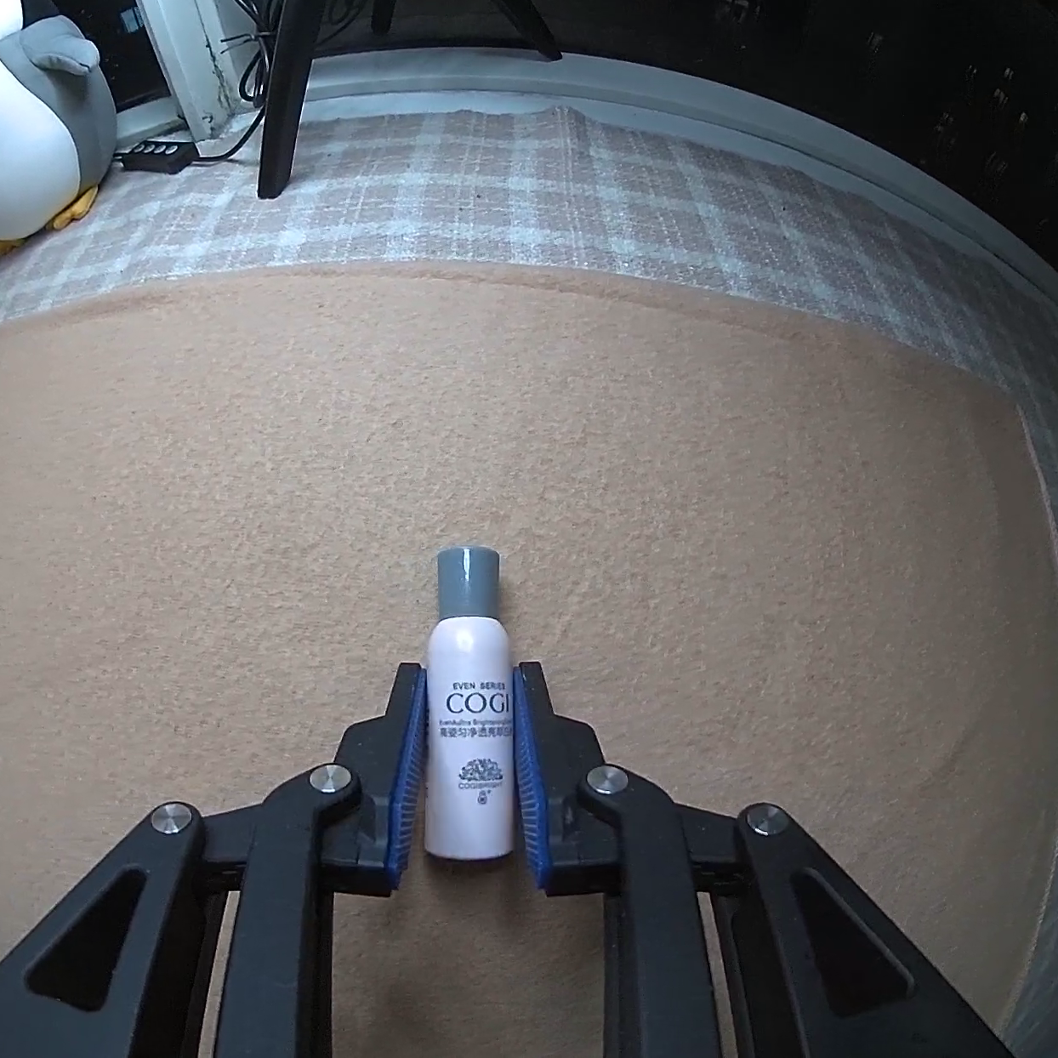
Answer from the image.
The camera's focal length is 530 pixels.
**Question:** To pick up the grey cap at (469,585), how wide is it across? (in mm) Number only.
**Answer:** 15

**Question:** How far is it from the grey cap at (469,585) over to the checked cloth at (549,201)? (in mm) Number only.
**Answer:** 174

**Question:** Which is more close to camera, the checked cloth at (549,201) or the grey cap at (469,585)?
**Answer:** grey cap

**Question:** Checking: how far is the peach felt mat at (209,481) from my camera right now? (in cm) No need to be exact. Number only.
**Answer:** 15

